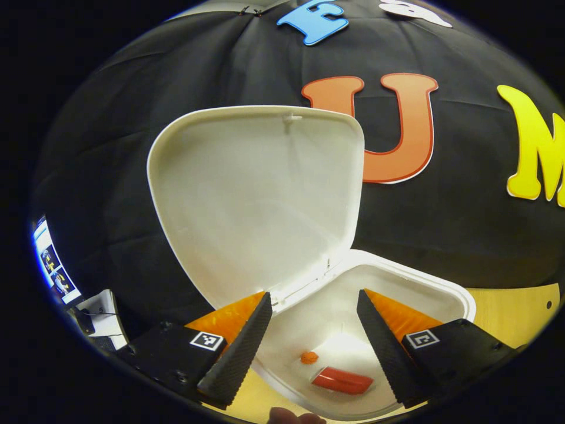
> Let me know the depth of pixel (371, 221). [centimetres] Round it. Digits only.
38
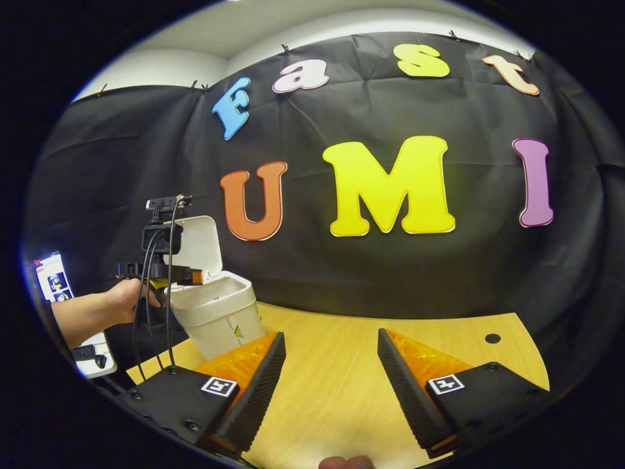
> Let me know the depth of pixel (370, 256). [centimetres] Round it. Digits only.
60
